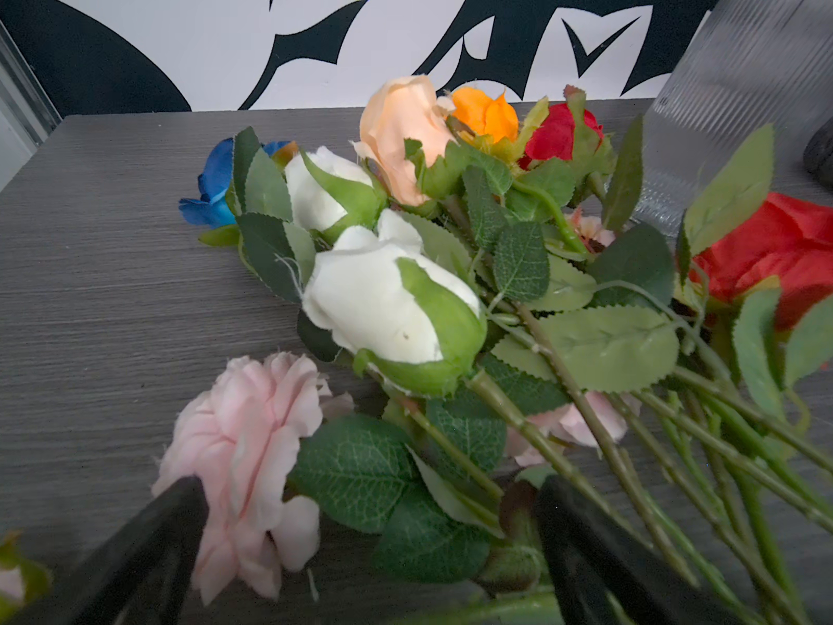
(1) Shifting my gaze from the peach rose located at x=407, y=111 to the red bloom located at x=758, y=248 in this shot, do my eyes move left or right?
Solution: right
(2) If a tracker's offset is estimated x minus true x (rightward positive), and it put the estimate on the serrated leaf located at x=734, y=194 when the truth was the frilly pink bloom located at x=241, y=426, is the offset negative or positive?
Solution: positive
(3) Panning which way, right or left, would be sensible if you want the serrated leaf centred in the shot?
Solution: right
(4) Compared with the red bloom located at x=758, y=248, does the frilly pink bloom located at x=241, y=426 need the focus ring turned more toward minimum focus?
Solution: yes
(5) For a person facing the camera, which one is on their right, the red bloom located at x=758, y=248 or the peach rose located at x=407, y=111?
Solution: the peach rose
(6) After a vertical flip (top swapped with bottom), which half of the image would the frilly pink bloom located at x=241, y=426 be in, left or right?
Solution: left
